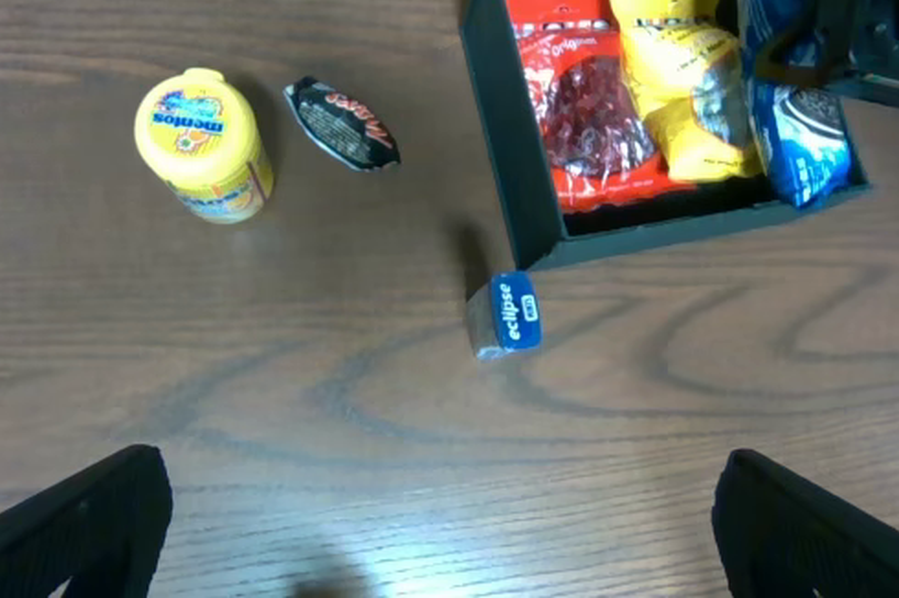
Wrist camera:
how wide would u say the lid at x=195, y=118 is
The lid at x=195, y=118: about 5.4 cm.

